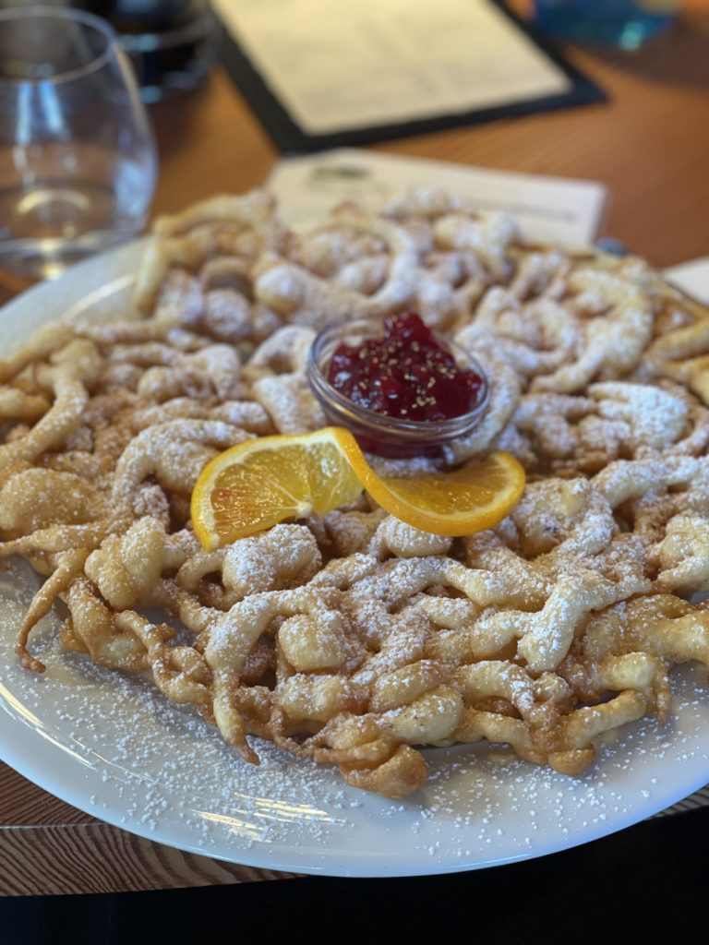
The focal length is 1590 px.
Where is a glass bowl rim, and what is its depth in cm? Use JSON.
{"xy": [384, 420], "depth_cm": 54.6}
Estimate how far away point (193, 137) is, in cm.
86.3
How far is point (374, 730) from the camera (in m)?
0.476
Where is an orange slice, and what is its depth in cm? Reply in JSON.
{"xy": [337, 483], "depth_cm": 53.7}
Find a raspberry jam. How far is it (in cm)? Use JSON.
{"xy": [404, 373], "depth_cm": 56.0}
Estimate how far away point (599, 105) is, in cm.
91.7
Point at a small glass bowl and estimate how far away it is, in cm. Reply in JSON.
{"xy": [379, 424], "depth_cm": 54.7}
